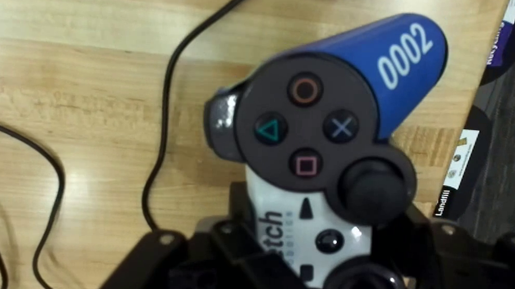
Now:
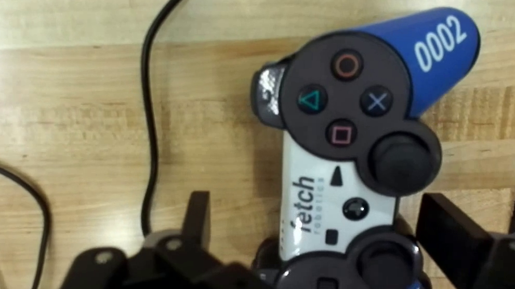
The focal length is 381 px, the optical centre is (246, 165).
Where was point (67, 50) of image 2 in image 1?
[102, 51]
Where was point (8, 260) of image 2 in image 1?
[20, 216]
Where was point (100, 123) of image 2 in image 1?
[121, 113]
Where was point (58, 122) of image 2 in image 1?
[85, 108]
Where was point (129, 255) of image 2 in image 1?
[128, 222]
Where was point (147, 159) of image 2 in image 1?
[156, 147]
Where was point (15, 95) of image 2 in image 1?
[50, 81]
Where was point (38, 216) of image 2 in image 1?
[53, 183]
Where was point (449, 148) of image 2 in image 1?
hidden
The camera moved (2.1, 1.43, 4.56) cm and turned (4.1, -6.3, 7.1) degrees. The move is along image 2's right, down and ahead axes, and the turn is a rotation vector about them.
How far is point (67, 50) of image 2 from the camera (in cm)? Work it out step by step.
In image 1: (102, 51)
Lens distortion: small
Without the rotation = (102, 51) rotated by (-4.1, 6.3, -7.1) degrees = (140, 99)
Parallax in x = 140 - 67 = 73 px
Pixels from centre = 140 - 246 = -106 px
Depth = (focal length × move right - pixels from centre × move ahead) / parallax = (381 × 2.1 - (-106) × 4.56) / 73 = (800.1 - (-483.36)) / 73 = 1283.46 / 73 = 17.6 cm
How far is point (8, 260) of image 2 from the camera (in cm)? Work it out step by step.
In image 1: (20, 216)
Lens distortion: small
Without the rotation = (20, 216) rotated by (-4.1, 6.3, -7.1) degrees = (80, 264)
Parallax in x = 80 - 8 = 72 px
Pixels from centre = 80 - 246 = -166 px
Depth = (focal length × move right - pixels from centre × move ahead) / parallax = (381 × 2.1 - (-166) × 4.56) / 72 = (800.1 - (-756.96)) / 72 = 1557.06 / 72 = 21.6 cm
